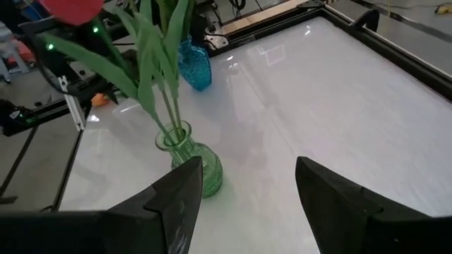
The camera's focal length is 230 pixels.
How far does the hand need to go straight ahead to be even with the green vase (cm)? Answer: 18.5 cm
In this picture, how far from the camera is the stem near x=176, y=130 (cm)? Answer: 29.6 cm
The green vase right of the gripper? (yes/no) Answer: no
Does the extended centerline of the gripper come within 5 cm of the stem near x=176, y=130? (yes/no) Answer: no
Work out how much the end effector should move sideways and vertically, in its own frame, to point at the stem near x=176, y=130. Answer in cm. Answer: left by 7.9 cm; down by 4.9 cm
